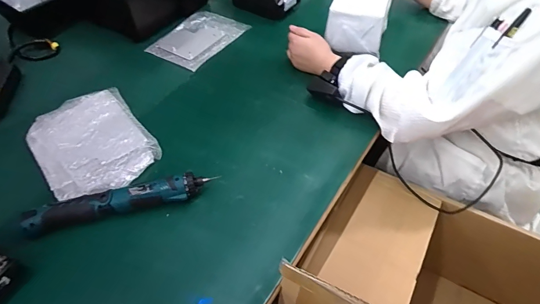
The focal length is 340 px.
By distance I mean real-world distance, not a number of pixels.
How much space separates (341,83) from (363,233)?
28.0 cm

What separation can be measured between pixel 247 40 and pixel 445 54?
448mm

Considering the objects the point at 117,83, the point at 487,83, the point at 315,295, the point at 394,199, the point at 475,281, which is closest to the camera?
the point at 315,295

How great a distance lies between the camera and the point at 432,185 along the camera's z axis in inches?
27.94

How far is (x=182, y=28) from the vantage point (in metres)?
0.859

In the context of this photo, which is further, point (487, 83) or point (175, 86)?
point (175, 86)

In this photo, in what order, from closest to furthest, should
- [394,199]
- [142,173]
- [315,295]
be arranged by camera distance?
[315,295]
[142,173]
[394,199]

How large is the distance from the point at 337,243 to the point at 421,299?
1.240 feet

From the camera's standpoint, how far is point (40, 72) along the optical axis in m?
0.742

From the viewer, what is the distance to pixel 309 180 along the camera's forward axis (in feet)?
1.881

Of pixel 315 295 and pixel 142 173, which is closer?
pixel 315 295

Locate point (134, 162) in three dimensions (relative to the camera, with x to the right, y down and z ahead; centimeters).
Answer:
(-22.6, 1.8, 57.4)

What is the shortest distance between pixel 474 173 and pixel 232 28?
2.077 ft

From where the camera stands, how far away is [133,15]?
2.635 ft

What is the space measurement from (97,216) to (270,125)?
32.9 centimetres

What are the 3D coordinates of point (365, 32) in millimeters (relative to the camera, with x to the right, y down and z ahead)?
(189, -236, 679)

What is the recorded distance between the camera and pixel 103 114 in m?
0.637

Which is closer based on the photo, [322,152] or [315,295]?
[315,295]

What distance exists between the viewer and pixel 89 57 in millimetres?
790

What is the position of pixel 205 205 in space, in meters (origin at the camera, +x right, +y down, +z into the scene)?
(-0.102, 0.083, 0.539)

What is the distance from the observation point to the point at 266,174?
1.906 ft

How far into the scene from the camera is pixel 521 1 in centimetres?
46.4

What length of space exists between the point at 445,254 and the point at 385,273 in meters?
0.358
